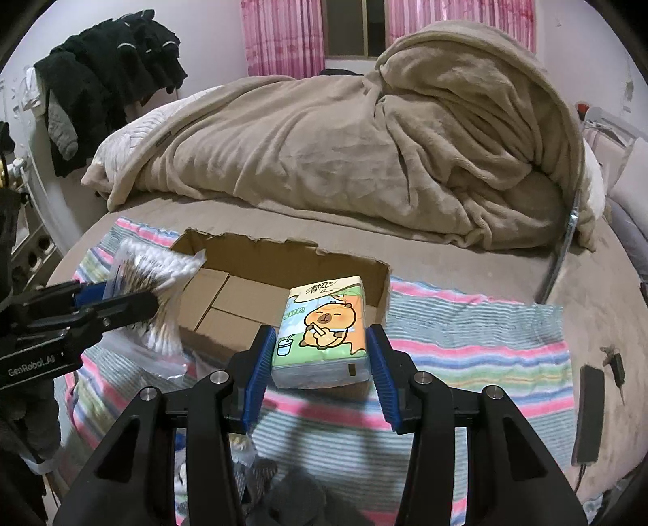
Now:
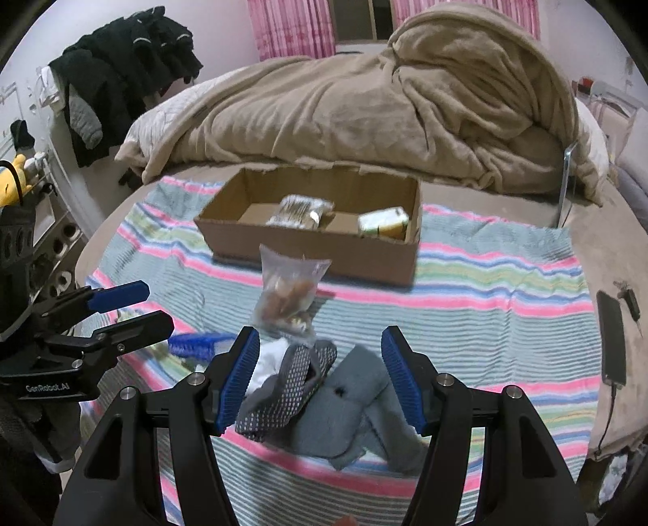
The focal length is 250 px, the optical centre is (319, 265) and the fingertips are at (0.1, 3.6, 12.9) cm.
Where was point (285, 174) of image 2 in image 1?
[232, 242]
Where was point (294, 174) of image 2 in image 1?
[242, 243]
